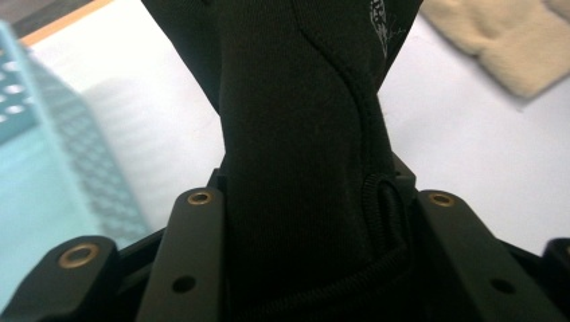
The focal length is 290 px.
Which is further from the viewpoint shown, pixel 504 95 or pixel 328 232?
pixel 504 95

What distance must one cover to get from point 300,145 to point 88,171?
0.163 metres

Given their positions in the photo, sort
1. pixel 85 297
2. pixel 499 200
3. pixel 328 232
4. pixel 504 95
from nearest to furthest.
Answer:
1. pixel 85 297
2. pixel 328 232
3. pixel 499 200
4. pixel 504 95

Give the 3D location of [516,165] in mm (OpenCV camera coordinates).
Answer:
(181, 4, 224)

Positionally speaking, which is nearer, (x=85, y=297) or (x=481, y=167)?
(x=85, y=297)

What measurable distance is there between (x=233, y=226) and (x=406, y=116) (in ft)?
0.696

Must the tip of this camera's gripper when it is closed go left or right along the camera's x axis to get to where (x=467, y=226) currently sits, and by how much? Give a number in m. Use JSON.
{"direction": "right", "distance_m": 0.032}

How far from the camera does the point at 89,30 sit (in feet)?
0.952

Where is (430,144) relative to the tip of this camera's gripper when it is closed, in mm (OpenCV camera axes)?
(108, -20, 122)

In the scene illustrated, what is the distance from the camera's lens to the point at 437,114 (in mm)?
242

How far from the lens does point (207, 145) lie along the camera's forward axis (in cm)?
24.4

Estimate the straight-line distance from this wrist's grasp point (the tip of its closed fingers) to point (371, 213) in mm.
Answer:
40

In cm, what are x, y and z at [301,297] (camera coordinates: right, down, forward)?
(0.4, 3.2, 6.7)

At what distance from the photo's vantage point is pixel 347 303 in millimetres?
66

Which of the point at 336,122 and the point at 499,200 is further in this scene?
the point at 499,200

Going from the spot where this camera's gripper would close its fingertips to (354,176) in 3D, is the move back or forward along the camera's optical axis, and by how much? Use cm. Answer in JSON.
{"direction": "back", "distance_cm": 3.5}

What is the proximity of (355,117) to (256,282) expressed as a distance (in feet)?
0.164

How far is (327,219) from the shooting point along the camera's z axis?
0.072m

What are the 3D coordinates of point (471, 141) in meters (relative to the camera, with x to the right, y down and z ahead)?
(0.151, -0.015, 0.232)

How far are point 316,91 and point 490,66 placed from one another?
0.241 m

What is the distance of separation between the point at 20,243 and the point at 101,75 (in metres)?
0.155

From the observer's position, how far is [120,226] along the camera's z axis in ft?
0.600

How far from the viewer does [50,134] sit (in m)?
0.160

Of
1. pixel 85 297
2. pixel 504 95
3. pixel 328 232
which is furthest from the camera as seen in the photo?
pixel 504 95

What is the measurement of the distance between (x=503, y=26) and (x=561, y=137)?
3.99 inches

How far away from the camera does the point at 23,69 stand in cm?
17.9

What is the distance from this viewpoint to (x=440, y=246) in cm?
6.2
